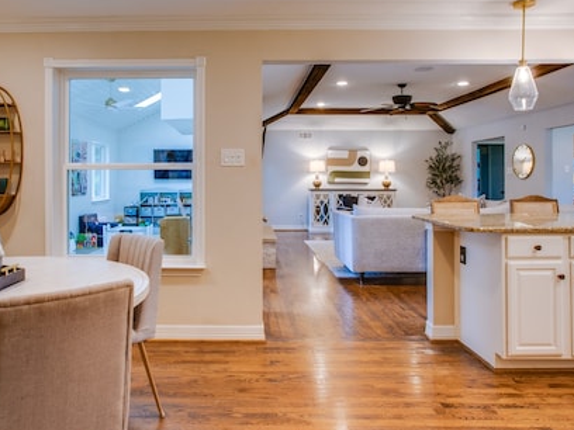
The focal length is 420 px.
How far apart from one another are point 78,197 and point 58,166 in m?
0.29

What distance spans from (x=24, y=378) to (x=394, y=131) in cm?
989

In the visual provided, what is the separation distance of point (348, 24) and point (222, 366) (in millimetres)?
2494

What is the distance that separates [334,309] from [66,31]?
319 cm

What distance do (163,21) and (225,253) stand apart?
5.75ft

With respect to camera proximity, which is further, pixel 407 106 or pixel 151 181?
pixel 407 106

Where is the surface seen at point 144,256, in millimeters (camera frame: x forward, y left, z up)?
(2118, 742, -212)

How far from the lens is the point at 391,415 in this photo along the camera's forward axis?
7.36 ft

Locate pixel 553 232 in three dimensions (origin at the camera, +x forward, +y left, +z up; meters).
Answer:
(2.68, -1.52, -0.09)

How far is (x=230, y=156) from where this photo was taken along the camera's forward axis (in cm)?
304

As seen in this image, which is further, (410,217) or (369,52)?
(410,217)

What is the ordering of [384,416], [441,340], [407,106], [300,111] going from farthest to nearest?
[300,111] → [407,106] → [441,340] → [384,416]

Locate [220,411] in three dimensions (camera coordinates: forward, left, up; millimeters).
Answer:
(2183, 351, -992)

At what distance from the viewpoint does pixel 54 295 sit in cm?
102

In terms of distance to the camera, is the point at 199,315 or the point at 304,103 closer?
the point at 199,315

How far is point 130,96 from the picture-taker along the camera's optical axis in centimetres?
315

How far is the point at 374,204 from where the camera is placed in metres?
9.72

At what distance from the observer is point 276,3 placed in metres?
2.76

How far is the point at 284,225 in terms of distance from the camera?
396 inches

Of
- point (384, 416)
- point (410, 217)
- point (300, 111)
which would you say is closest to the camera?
point (384, 416)

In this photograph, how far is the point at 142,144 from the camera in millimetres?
3130

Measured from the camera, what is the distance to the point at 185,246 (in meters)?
3.23

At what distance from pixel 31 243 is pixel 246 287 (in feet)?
5.37
